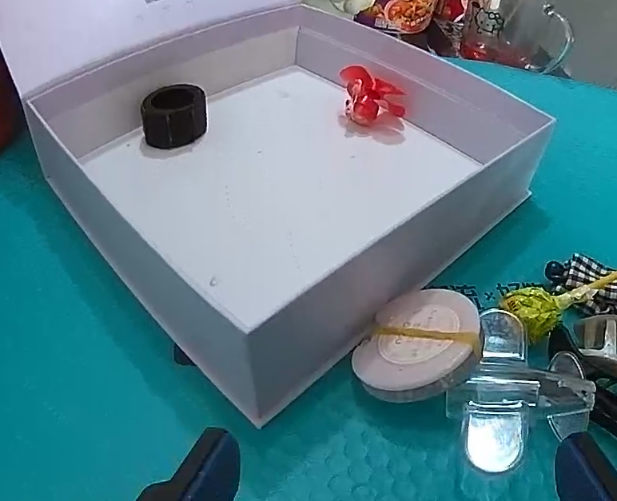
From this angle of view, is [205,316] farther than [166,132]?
No

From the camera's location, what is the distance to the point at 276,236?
0.248 m

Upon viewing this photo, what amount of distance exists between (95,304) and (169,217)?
63 mm

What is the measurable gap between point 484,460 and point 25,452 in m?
0.179

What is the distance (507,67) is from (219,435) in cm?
41.4

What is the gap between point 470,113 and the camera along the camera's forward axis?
0.955ft

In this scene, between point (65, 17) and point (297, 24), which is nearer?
point (65, 17)

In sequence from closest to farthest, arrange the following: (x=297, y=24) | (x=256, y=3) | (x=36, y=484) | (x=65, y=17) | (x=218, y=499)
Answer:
(x=218, y=499), (x=36, y=484), (x=65, y=17), (x=256, y=3), (x=297, y=24)

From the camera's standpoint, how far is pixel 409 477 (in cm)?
16.3

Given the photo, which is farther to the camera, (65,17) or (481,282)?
(65,17)

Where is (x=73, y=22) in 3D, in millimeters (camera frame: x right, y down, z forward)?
(-157, -149, 270)

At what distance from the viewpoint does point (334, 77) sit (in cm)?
36.3

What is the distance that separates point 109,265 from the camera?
235 millimetres

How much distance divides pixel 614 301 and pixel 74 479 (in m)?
0.254

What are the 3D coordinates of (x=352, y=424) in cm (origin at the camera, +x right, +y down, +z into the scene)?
(1.6, 6.7, 17.9)

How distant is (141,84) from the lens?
29.9 cm

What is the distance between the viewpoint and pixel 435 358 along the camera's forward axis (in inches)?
6.65

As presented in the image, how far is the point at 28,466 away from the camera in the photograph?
0.160 meters

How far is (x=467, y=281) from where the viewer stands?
23.4cm

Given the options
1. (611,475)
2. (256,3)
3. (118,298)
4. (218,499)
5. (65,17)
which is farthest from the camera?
(256,3)

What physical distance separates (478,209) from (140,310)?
16.7 cm

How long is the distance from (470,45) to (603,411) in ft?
1.207

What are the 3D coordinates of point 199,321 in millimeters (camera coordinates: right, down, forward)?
(-38, 24, 165)
